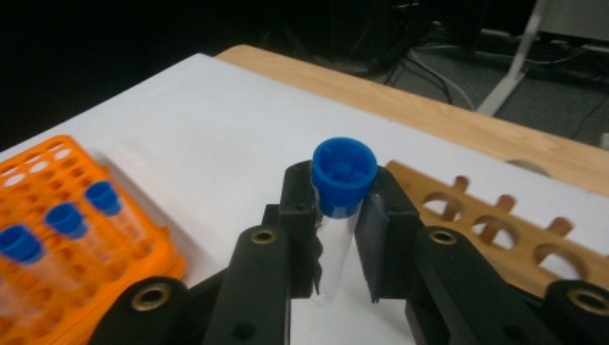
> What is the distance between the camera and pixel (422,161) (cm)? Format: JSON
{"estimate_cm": 33.1}
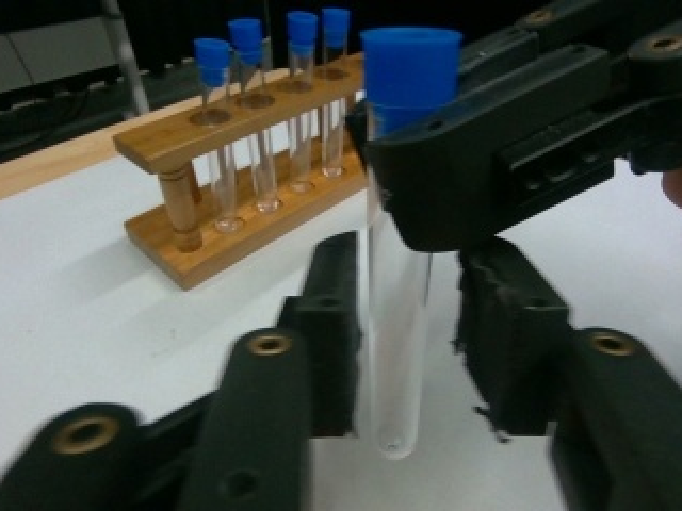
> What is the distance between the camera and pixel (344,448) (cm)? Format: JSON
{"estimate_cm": 20.1}
